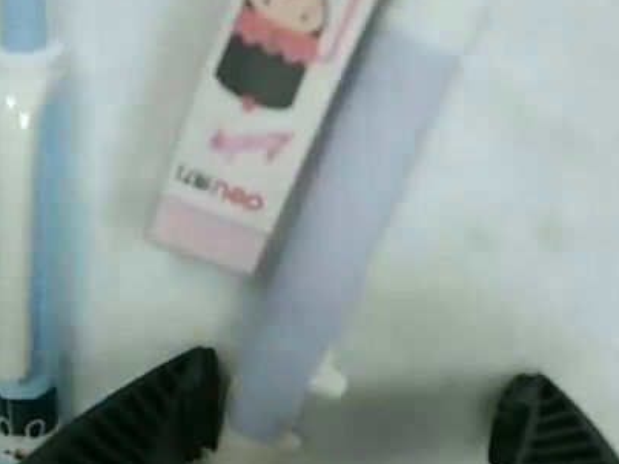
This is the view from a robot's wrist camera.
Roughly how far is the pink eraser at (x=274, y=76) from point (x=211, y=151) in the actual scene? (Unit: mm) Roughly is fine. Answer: 14mm
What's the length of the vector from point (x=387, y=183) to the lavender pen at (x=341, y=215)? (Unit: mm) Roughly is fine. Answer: 8mm
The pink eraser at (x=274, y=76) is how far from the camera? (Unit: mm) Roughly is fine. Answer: 95mm
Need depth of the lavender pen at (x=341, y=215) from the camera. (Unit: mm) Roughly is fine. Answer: 105mm
